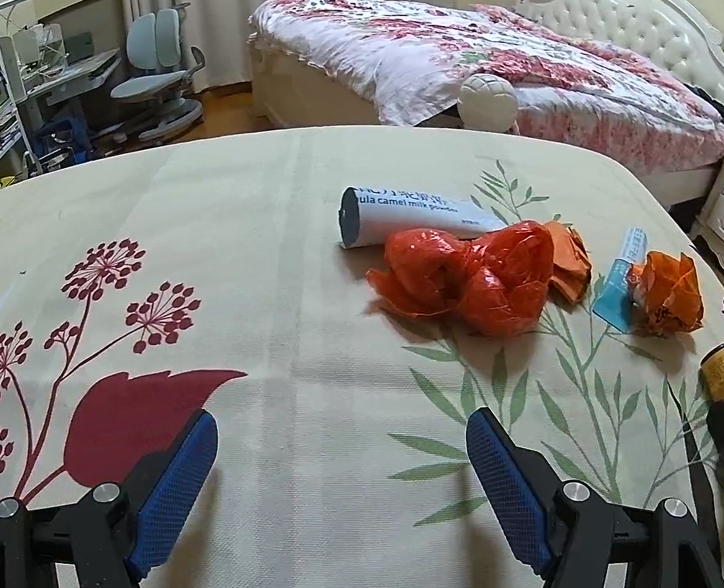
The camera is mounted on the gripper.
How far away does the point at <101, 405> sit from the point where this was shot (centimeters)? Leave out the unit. 12.9
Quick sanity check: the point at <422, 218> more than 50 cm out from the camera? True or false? false
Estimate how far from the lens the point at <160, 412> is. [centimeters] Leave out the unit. 13.0
